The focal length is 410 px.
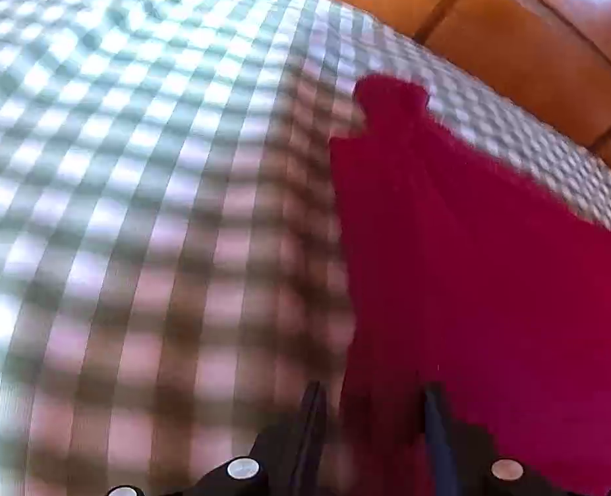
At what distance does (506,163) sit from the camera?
0.322m

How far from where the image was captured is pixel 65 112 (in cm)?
18.5

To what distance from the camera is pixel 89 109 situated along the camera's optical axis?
7.59 inches

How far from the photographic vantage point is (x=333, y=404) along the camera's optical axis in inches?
5.63

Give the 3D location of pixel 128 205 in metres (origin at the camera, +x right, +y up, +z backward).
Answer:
(-0.078, 0.020, -0.166)

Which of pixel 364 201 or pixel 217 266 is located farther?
pixel 364 201

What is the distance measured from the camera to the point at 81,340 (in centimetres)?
12.4

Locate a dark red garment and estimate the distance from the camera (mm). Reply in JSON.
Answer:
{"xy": [511, 307], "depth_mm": 195}

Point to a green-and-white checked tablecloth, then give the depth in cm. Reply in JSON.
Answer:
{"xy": [63, 197], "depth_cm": 15.6}

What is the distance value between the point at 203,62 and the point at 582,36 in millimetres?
533

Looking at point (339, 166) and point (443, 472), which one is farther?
point (339, 166)

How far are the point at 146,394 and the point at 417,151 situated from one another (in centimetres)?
20.7

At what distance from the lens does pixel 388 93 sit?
28.1 centimetres

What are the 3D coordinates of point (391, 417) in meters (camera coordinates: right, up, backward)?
(0.030, -0.060, -0.133)

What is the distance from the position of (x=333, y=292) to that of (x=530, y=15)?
517mm

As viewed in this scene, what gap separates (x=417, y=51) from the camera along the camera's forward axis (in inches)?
16.22

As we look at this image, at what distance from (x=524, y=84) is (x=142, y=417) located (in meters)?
0.633

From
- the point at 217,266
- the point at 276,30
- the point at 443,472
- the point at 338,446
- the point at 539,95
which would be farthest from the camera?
the point at 539,95

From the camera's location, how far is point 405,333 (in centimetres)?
16.3
